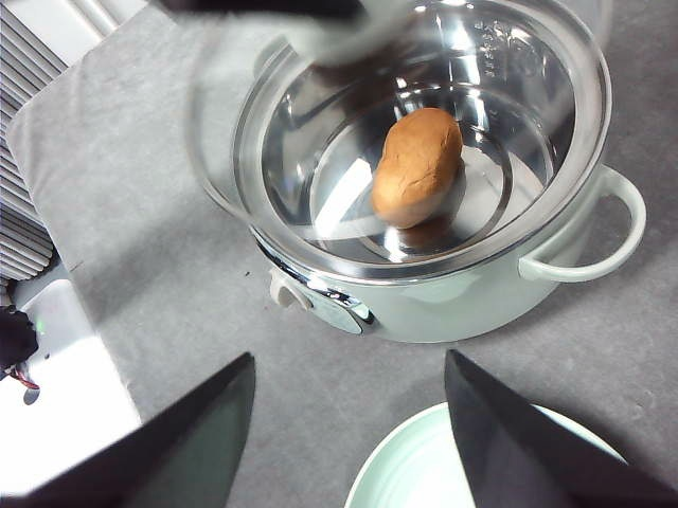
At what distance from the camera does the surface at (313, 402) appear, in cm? 38.2
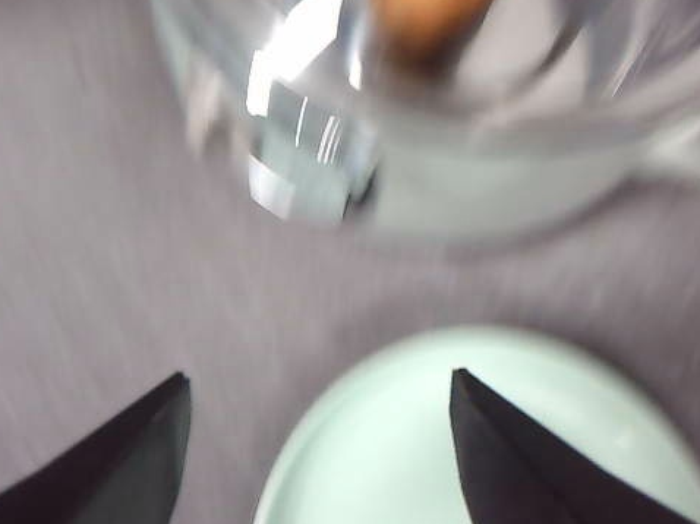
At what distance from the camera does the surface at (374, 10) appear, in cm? 28.1
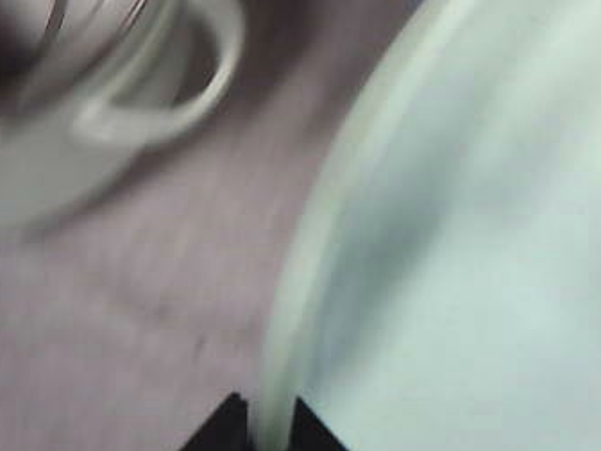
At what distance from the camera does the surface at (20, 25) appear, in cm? 37.1
